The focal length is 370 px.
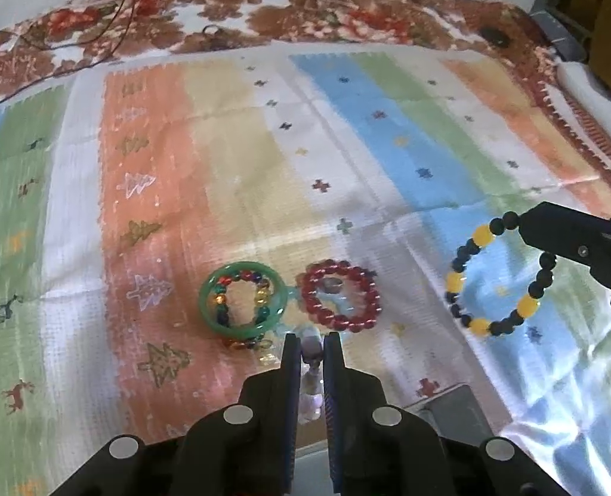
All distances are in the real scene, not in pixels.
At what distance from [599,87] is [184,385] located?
3.779ft

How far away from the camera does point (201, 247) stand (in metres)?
0.327

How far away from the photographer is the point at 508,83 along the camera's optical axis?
0.689m

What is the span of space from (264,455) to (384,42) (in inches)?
32.18

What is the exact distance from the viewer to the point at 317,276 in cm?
32.3

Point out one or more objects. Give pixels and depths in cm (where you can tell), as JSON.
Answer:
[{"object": "striped bed cover", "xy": [184, 161], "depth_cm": 39.0}, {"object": "green bangle", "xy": [238, 301]}, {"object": "black-and-yellow bead bracelet", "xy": [498, 281]}, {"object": "dark red bead bracelet", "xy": [340, 296]}]

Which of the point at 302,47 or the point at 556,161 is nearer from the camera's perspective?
the point at 556,161

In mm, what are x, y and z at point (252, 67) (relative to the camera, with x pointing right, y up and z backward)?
(-87, 295, -544)

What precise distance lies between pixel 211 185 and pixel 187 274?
0.360 ft

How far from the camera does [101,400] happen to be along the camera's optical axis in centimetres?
22.8

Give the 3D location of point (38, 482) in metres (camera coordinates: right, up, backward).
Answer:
(-0.200, -0.172, -0.175)

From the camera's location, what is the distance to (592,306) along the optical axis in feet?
1.133

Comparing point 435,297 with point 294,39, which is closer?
point 435,297

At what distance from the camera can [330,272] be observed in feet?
1.073

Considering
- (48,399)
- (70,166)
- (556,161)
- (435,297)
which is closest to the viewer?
(48,399)

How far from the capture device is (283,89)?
507 mm

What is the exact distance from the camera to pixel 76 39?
0.546 meters

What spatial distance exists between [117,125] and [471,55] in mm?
784
